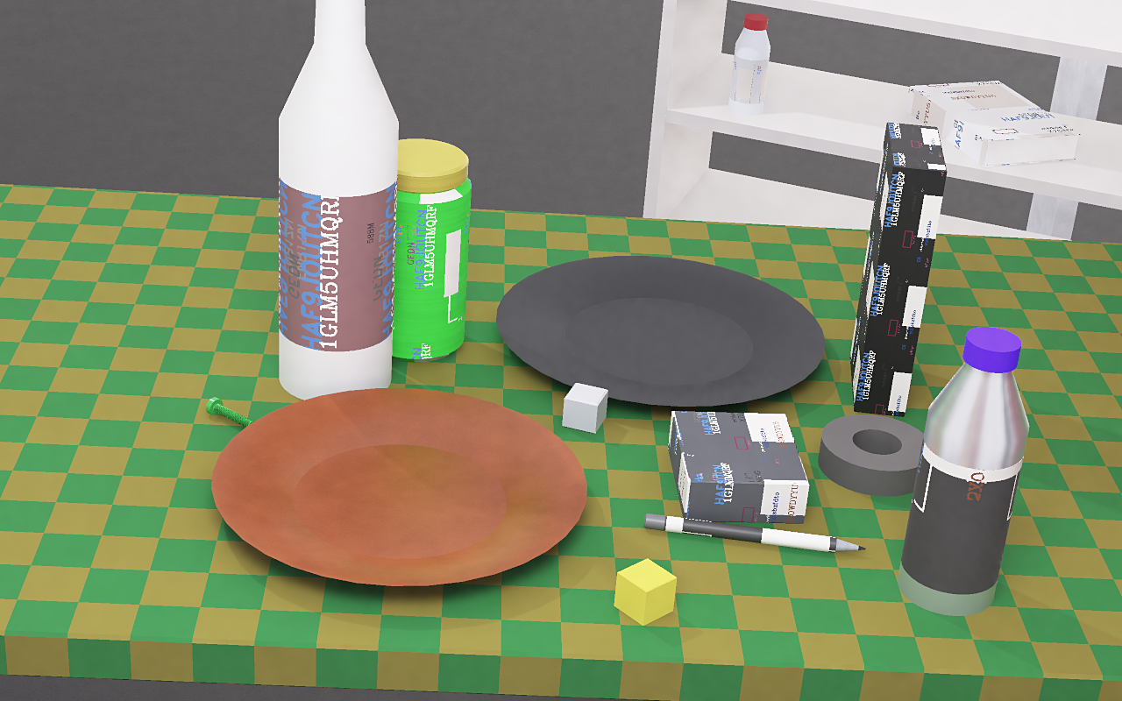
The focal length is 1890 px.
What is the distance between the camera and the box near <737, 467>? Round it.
In camera coordinates, the box near <737, 467> has a depth of 1.2m.
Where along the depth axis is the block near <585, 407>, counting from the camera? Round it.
Along the camera's viewing axis, the block near <585, 407> is 1.2m out.
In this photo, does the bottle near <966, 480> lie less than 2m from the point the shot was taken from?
Yes
